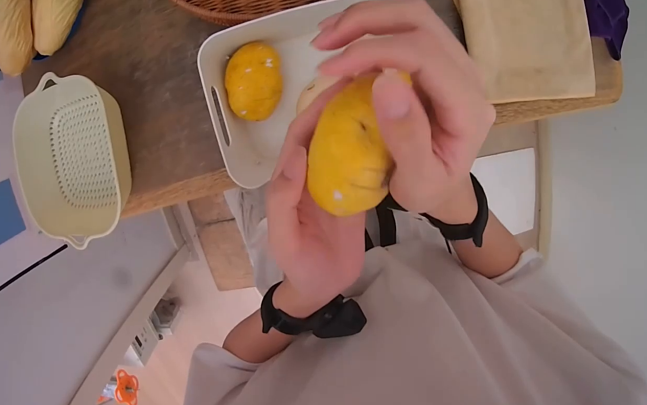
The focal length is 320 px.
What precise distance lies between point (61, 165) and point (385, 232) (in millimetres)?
531

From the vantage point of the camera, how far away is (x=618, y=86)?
0.39m

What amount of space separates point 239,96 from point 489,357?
36.2 cm

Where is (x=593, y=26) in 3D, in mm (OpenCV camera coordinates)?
(452, -291, 331)

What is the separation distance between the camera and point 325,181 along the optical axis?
17.6cm

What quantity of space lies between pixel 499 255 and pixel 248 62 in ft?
1.17

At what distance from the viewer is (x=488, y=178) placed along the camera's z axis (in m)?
1.32

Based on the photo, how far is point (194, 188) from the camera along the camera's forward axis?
432mm

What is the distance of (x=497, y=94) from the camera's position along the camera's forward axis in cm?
37.9

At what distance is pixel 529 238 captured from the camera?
1.34 meters

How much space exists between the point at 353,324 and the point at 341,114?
0.21 metres

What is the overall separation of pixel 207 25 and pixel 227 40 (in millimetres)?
123

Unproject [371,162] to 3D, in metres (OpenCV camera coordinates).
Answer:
(0.025, -0.021, 0.165)

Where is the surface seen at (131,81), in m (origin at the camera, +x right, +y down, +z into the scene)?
(-0.274, -0.168, 0.375)

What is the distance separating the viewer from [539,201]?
127.0cm

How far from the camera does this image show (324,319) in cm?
29.3

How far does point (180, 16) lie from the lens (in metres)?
0.35
